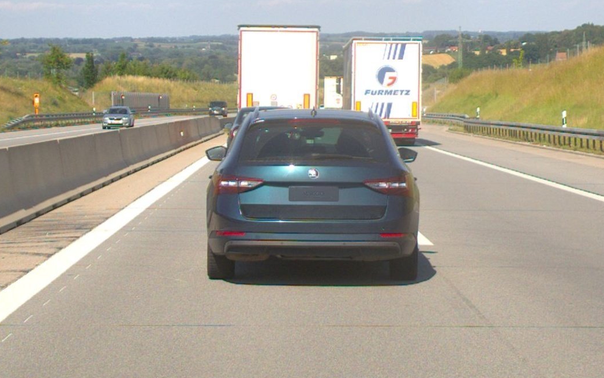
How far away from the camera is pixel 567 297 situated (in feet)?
51.0

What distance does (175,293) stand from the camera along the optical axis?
15634 millimetres

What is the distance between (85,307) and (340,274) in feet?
6.28

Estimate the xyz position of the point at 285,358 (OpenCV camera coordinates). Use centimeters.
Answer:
(-10, 99, 1175)

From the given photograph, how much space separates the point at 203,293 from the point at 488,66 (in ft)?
183

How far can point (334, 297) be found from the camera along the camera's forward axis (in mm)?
15278

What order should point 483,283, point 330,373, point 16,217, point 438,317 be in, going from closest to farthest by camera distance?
point 330,373, point 438,317, point 483,283, point 16,217

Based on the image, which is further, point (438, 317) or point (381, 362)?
point (438, 317)

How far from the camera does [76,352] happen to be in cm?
1184

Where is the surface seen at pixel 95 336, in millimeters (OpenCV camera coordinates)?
(-1320, 936, 12664)

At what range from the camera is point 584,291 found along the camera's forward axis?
1603cm

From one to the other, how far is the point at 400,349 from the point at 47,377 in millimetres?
2371

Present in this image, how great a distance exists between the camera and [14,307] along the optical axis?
14.4 metres

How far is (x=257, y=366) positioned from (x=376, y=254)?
11.0 feet

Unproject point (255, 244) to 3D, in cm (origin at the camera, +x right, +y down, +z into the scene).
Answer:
(-34, 40, 1449)

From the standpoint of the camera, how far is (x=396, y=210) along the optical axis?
577 inches

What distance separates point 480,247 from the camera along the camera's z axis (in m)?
20.8

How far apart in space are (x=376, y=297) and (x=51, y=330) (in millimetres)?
3196

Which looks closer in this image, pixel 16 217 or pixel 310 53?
pixel 16 217

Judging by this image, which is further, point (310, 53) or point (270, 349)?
point (310, 53)

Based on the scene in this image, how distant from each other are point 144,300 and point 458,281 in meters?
3.07

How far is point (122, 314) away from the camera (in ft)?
46.1

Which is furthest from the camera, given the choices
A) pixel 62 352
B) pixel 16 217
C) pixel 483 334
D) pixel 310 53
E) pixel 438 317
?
pixel 310 53
